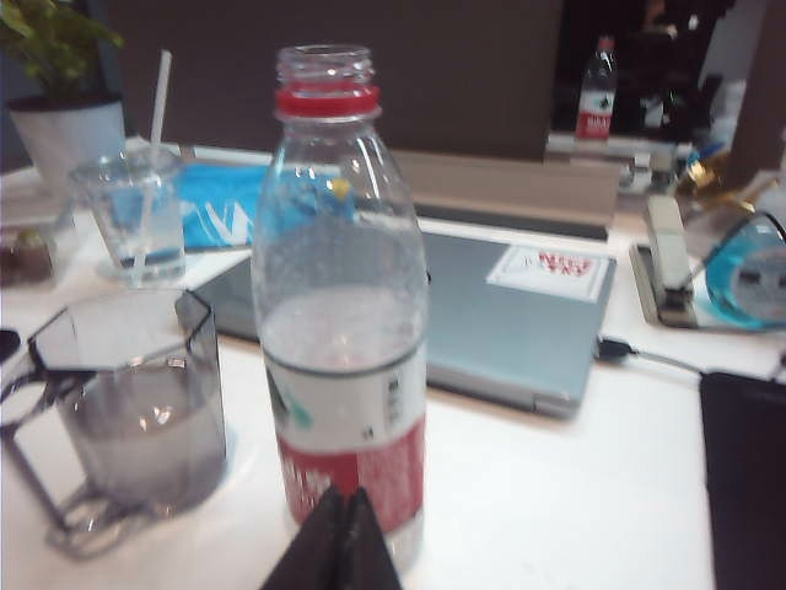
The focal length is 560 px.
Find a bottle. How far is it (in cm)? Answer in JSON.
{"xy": [337, 261], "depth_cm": 17.7}
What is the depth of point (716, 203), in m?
0.530
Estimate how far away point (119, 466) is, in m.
0.266
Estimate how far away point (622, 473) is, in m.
0.314
